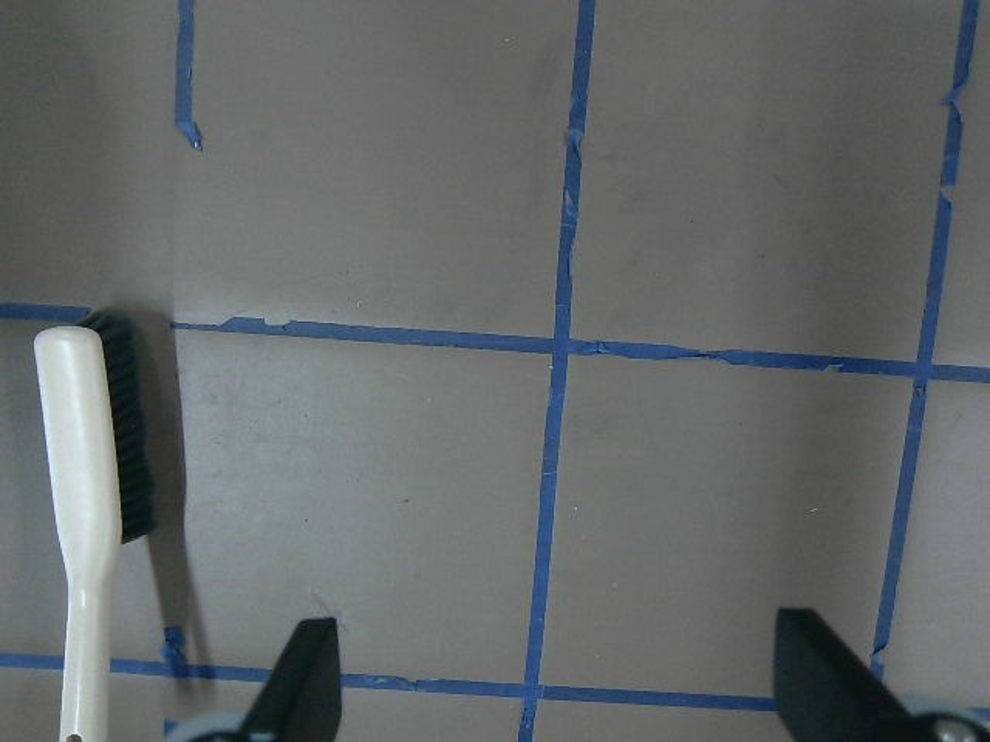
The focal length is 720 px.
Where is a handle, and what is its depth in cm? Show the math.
Location: (67, 351)
Opposite edges: (59, 535), (119, 531)
Span in pixels = sqrt((119 - 59)^2 + (535 - 531)^2) = 60 px
True span: about 3.3 cm
Distance from the camera = focal length * true span / span in pixels = 720 * 3.3 / 60 = 39.6 cm
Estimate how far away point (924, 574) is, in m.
0.487
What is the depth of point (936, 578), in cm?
48.8
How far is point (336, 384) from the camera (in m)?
0.466
